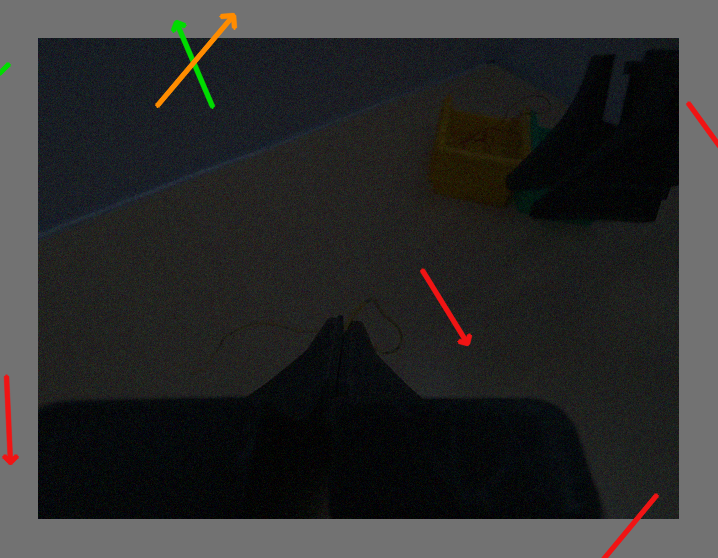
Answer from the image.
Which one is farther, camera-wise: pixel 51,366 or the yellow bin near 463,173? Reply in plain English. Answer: It's the yellow bin near 463,173.
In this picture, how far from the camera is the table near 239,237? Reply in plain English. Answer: Around 47.9 cm.
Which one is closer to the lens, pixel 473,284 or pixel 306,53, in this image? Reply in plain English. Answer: Pixel 473,284, I think.
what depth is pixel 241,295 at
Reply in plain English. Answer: 43.0 cm, roughly.
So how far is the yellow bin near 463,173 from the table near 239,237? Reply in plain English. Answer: Around 29.8 cm.
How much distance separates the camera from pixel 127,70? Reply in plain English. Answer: Maybe 41.6 cm.
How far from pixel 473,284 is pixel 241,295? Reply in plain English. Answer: ~26.5 cm
